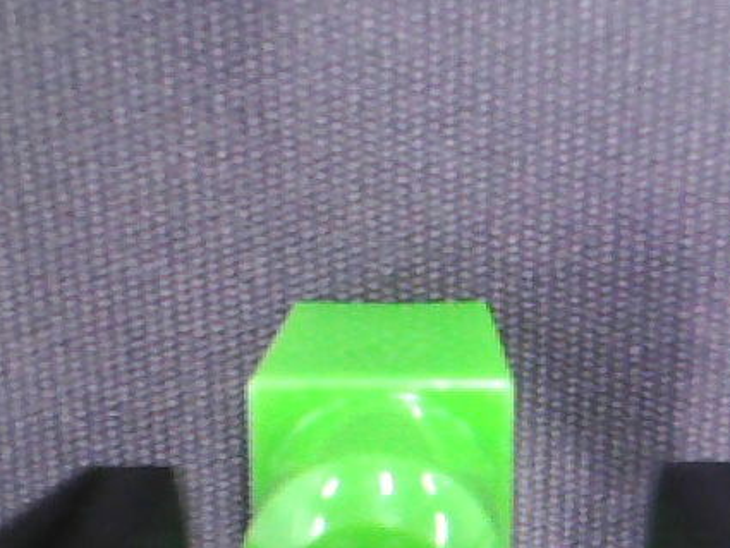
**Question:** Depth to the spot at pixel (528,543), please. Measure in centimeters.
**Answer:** I'd say 13.7 cm.

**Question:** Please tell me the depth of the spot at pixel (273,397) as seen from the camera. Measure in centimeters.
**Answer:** Approximately 10.1 cm.

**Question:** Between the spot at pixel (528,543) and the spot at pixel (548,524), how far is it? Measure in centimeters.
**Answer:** Best guess: 0.5 cm.

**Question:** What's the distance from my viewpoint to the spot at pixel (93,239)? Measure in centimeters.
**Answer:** 13.2 cm, roughly.

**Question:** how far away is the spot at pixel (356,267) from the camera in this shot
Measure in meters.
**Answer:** It's roughly 0.131 m from the lens.

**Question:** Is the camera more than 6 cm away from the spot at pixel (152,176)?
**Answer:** yes

